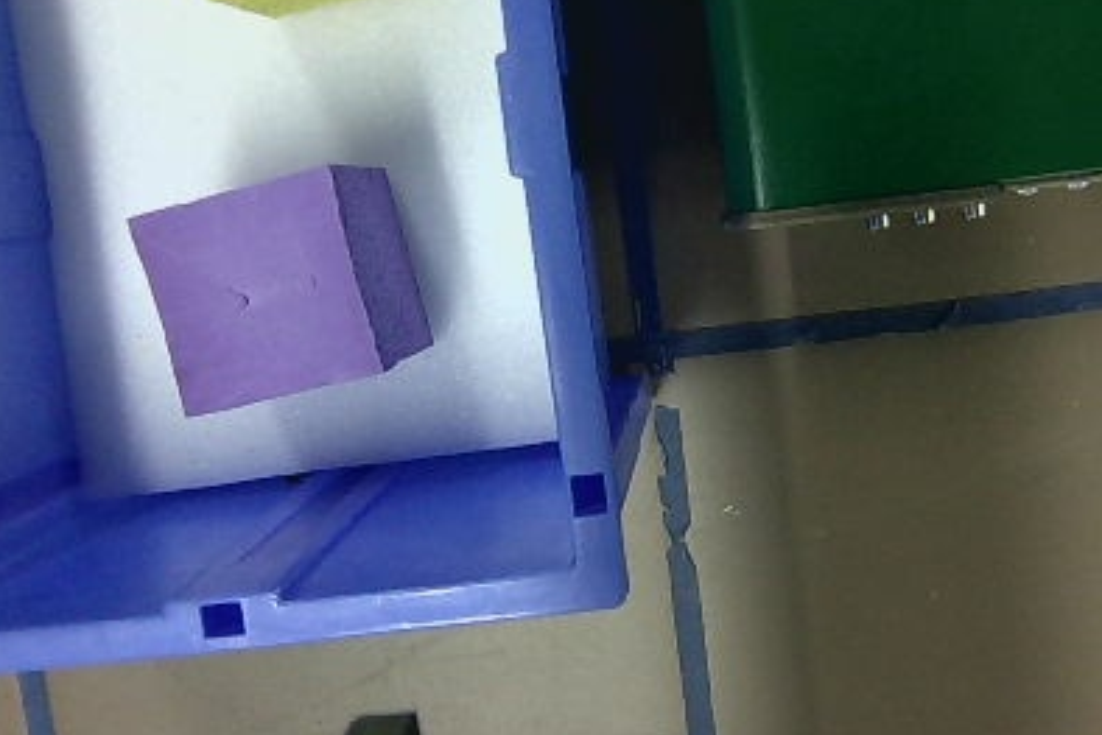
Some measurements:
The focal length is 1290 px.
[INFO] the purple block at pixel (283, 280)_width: 7.4 centimetres
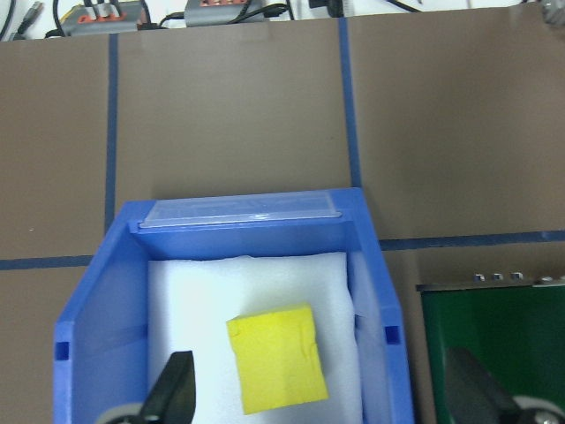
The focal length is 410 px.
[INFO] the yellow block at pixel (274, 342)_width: 5.5 centimetres
